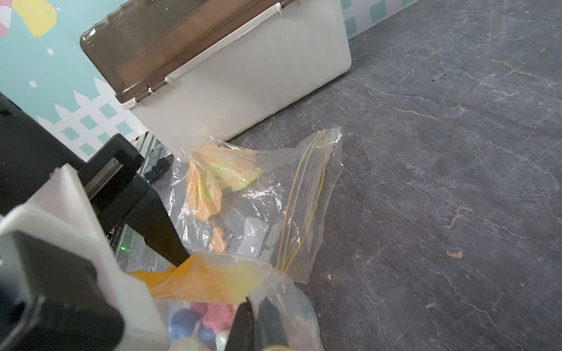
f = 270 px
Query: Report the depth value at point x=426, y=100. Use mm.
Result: 317 mm
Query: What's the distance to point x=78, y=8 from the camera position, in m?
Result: 0.449 m
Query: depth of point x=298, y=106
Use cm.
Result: 41.9 cm
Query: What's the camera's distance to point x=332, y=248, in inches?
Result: 9.6 in
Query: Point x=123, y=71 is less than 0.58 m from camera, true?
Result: yes
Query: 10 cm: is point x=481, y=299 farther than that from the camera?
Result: yes
